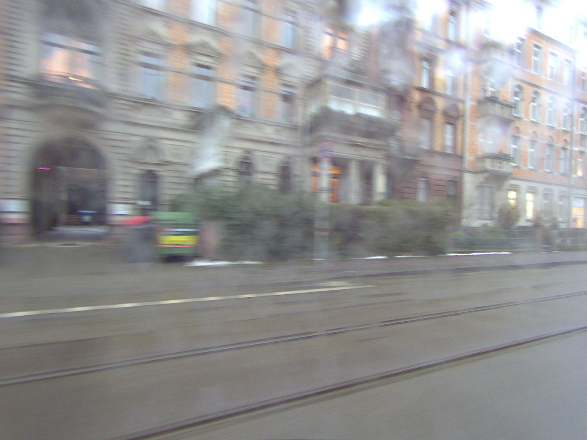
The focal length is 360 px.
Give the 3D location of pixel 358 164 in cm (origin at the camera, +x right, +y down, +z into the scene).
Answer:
(373, -306, 2049)

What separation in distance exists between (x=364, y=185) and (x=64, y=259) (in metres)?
15.6

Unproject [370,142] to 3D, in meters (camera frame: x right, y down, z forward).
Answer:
(4.04, -3.88, 18.78)

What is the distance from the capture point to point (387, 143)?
19065mm

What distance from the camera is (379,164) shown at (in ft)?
62.7

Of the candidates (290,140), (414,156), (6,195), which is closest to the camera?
(6,195)

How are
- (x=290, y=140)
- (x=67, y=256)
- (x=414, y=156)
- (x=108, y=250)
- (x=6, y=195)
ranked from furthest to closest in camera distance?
(x=414, y=156)
(x=290, y=140)
(x=6, y=195)
(x=108, y=250)
(x=67, y=256)

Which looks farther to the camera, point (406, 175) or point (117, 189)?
point (406, 175)

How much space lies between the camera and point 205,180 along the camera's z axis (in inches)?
420

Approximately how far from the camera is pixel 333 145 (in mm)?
17679

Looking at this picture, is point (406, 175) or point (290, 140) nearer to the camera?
point (290, 140)

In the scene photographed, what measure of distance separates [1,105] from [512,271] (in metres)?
18.2

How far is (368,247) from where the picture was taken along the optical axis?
13.8 m

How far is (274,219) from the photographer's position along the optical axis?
465 inches

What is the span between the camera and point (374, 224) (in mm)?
13827

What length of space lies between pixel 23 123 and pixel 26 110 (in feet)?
1.52

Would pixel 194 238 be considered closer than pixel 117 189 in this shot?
Yes

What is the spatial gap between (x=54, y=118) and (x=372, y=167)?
47.1ft

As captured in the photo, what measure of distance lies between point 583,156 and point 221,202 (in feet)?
123

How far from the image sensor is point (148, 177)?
15909 millimetres

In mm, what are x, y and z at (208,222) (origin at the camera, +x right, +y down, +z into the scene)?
(-2490, 83, 10731)

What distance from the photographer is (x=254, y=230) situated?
11.5m

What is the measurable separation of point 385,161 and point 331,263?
12930 mm
